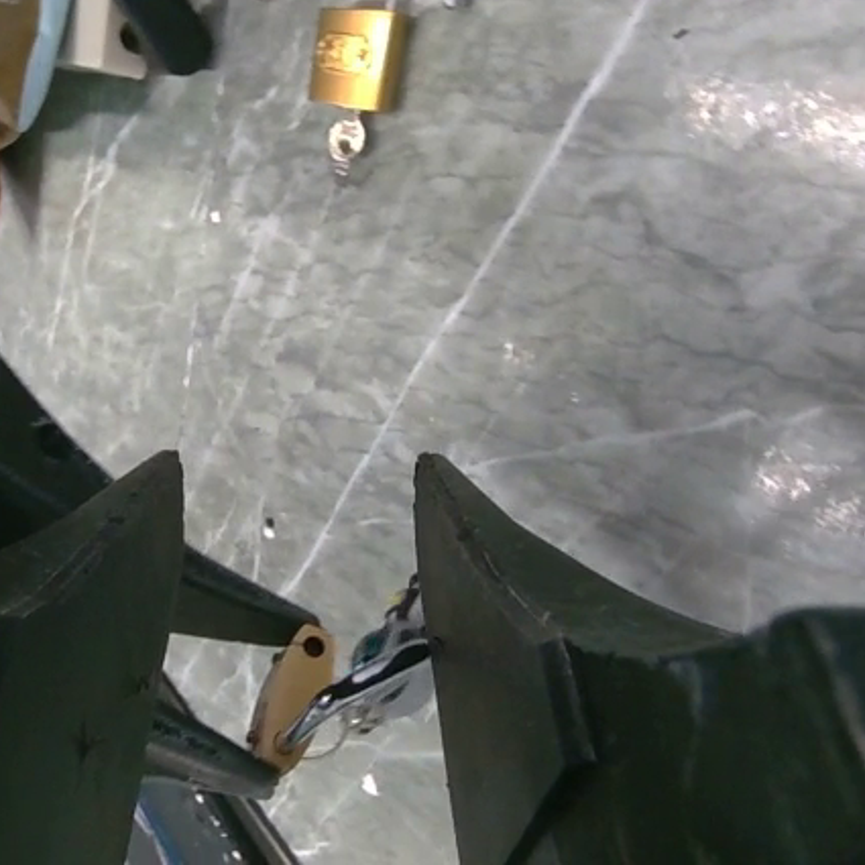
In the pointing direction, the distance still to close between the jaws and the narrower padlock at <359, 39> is 168 millimetres.
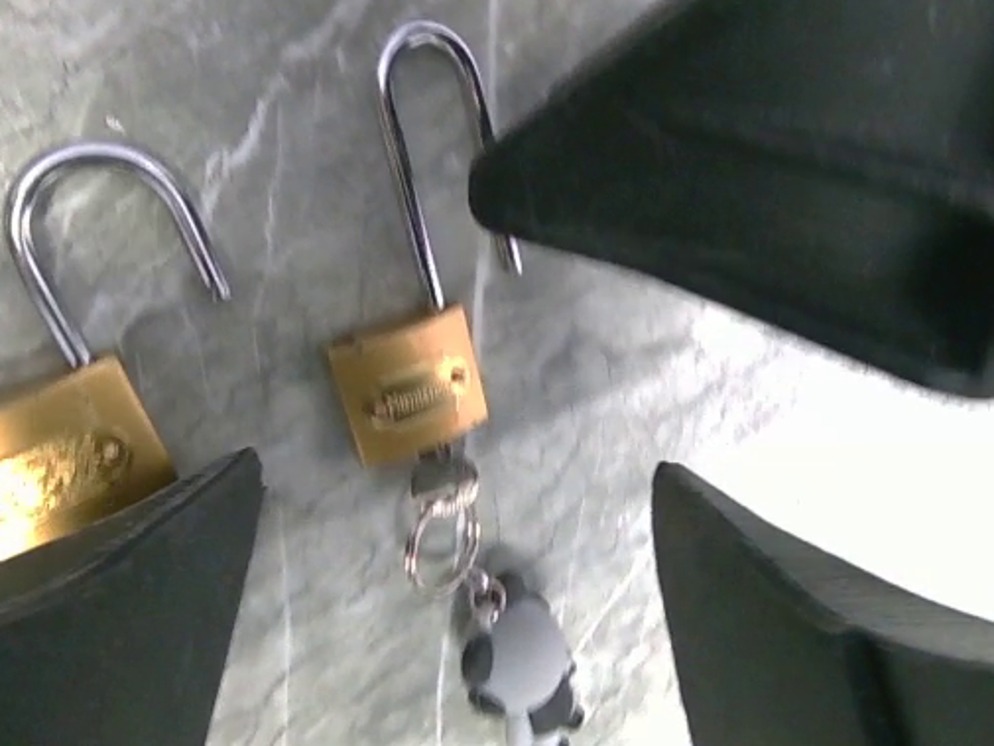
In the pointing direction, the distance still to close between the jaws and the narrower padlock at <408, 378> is 18 millimetres.
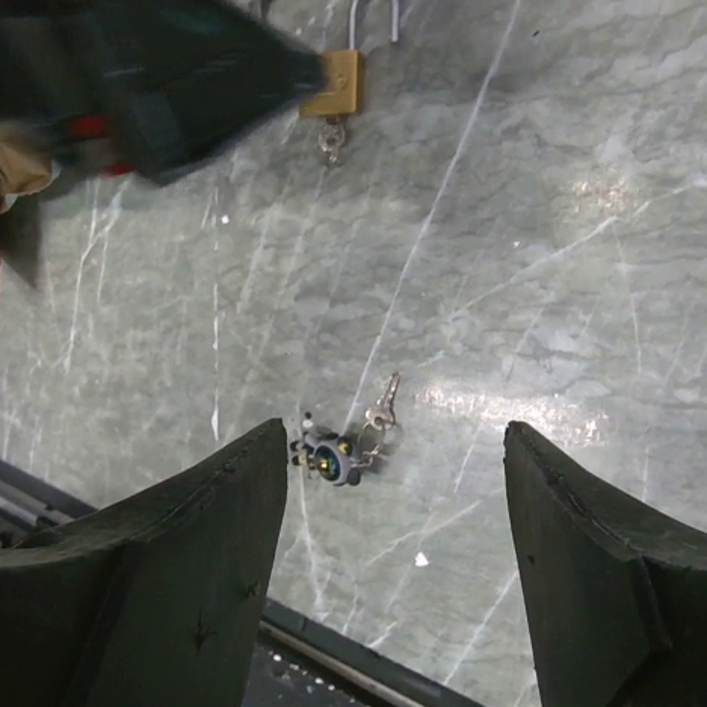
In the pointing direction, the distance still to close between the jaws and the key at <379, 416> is 108 millimetres.
